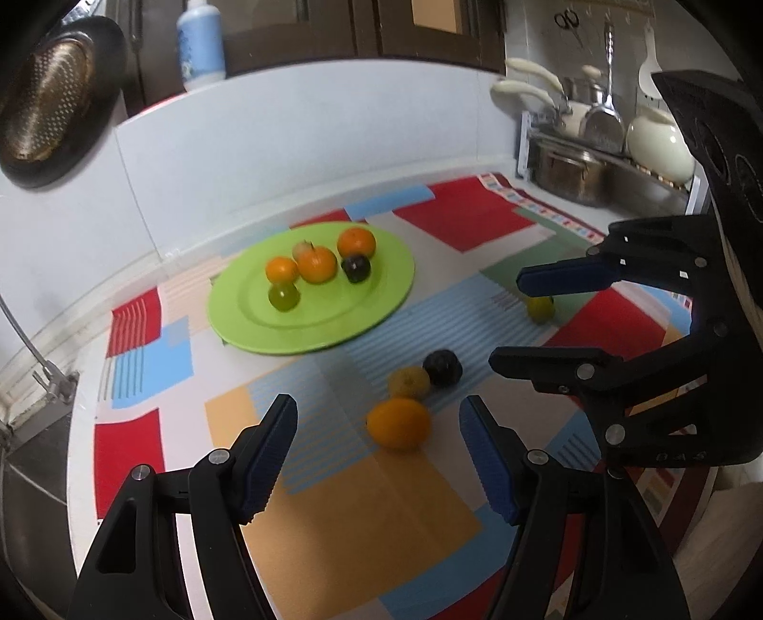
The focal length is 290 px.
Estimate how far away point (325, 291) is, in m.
0.29
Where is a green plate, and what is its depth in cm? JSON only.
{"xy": [335, 311], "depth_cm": 26.6}
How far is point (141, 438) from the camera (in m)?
0.17
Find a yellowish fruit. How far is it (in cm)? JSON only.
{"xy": [398, 422], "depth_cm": 16.0}
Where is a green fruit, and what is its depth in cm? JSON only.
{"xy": [541, 311], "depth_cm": 22.8}
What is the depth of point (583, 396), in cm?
8.4
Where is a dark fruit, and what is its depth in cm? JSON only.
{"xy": [443, 369], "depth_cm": 18.9}
